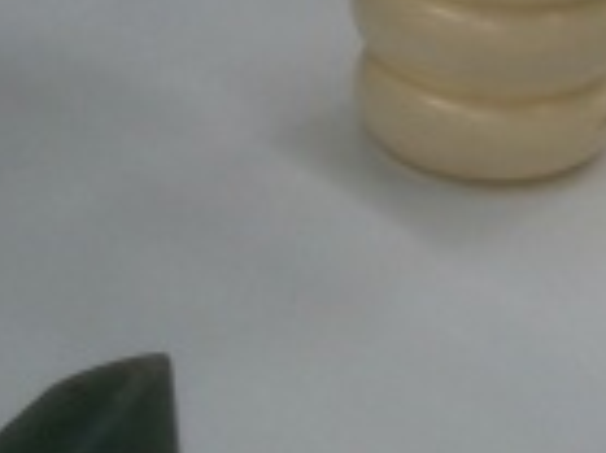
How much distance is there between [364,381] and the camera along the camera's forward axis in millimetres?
262

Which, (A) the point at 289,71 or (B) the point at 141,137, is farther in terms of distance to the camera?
(A) the point at 289,71

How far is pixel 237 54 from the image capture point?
42.9 centimetres

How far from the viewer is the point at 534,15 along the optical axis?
30.2 cm

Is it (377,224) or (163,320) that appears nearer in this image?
(163,320)

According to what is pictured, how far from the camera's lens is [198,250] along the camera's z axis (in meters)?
0.32

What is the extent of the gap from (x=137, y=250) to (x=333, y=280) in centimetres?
6.5

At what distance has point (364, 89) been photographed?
352mm

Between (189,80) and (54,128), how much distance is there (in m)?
0.06

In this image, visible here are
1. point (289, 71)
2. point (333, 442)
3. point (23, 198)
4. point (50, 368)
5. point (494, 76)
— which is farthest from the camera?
point (289, 71)

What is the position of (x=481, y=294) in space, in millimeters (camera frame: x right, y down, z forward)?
(56, 21, 291)

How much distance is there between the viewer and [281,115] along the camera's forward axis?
386 mm

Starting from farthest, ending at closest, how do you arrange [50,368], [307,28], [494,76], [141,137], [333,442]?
1. [307,28]
2. [141,137]
3. [494,76]
4. [50,368]
5. [333,442]

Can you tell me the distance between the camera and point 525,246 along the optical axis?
310 mm

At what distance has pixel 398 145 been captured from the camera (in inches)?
13.57

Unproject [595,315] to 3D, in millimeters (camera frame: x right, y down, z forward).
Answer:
(89, 27, 279)

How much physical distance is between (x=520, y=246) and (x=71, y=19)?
250 mm

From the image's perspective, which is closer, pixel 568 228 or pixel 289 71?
pixel 568 228

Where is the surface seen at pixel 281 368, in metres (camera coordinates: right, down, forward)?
(-0.005, 0.040, 0.268)

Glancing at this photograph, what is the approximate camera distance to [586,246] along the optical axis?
30.8 centimetres

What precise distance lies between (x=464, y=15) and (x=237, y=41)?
155 millimetres

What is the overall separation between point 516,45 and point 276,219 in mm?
97

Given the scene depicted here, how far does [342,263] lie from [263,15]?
19.3 cm
